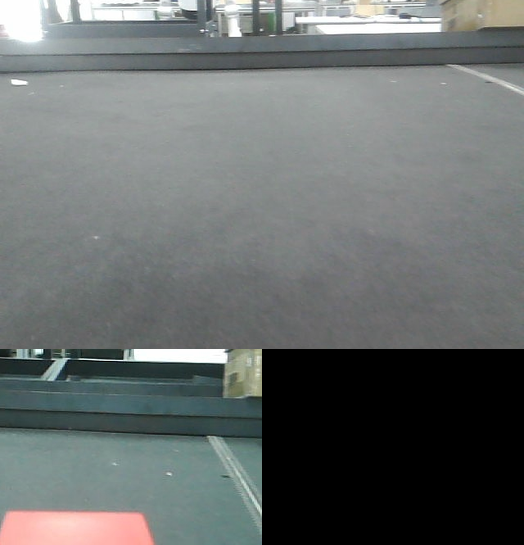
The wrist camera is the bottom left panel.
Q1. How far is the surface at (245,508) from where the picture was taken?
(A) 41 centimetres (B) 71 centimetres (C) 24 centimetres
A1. B

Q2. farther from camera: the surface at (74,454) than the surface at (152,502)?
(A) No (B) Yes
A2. B

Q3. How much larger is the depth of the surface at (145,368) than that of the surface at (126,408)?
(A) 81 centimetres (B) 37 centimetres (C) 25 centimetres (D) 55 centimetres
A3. A

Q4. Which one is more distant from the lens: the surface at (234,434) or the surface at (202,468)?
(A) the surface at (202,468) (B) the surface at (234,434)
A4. B

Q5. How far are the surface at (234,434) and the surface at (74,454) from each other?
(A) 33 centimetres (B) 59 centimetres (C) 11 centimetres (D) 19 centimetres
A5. A

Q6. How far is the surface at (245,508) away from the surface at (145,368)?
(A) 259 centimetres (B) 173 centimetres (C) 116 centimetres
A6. C

